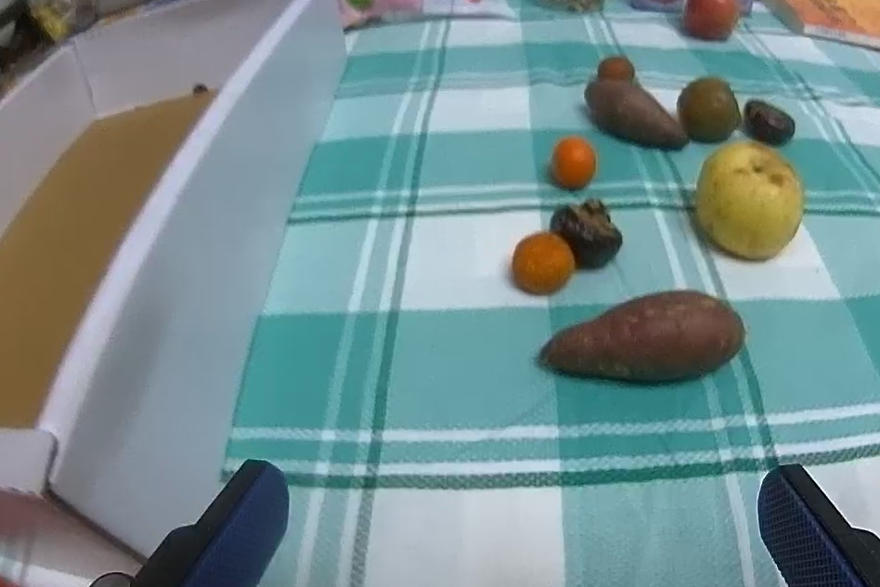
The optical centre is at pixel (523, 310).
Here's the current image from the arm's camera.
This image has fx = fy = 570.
**Question:** In the camera's frame, with x forward, y right, z up, what is the (x, y, z) position of the orange tangerine in inches?
**Answer:** (11.2, 0.4, 0.8)

